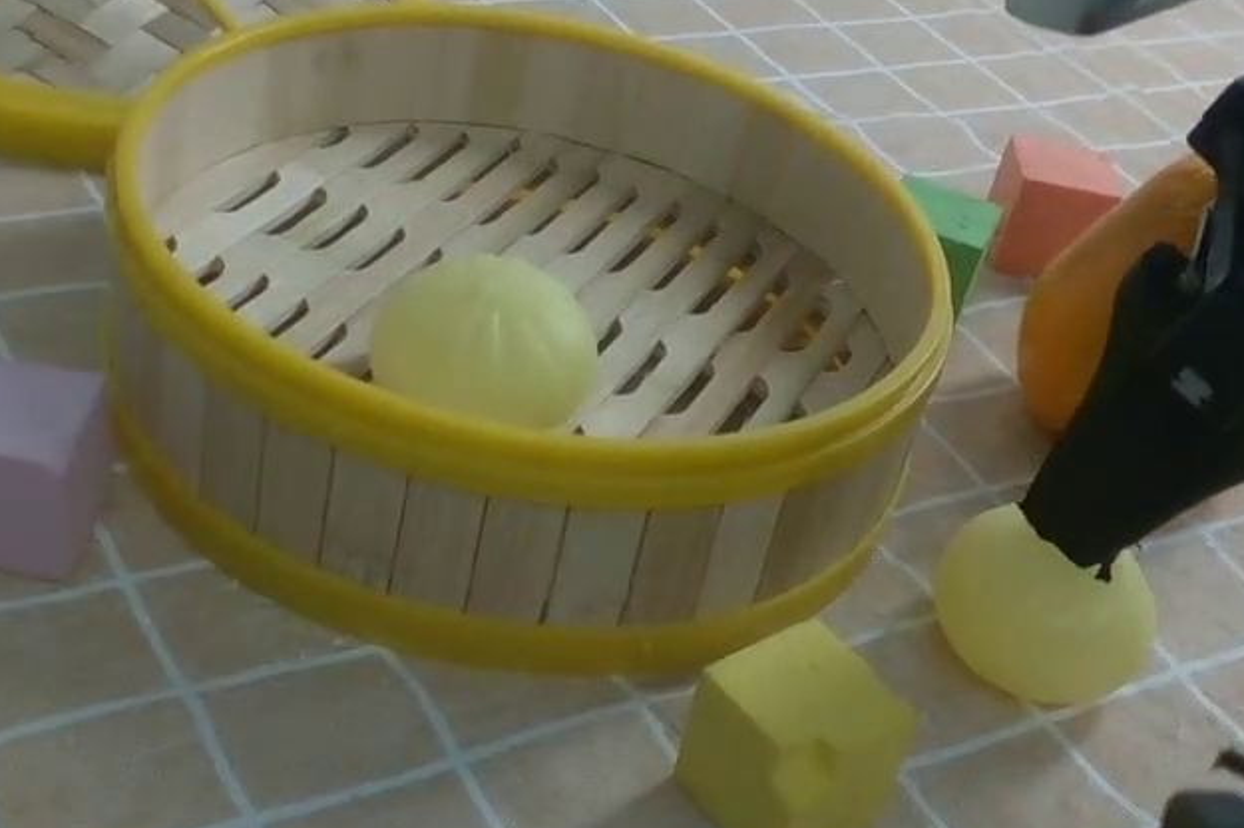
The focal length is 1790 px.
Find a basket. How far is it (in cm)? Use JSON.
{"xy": [367, 140], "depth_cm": 54.7}
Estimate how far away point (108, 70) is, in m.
0.565
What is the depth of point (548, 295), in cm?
43.9
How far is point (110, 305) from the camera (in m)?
0.437
